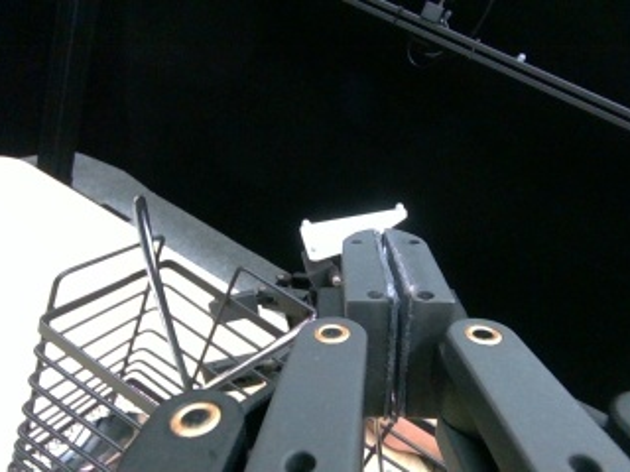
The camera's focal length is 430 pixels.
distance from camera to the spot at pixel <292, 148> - 132.5 centimeters
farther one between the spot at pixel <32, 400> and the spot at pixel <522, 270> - the spot at pixel <522, 270>
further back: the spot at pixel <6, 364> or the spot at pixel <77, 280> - the spot at pixel <77, 280>
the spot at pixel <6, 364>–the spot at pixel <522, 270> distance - 114.7 centimeters
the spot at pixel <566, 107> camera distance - 97.5 centimeters
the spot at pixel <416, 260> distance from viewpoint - 9.4 centimeters
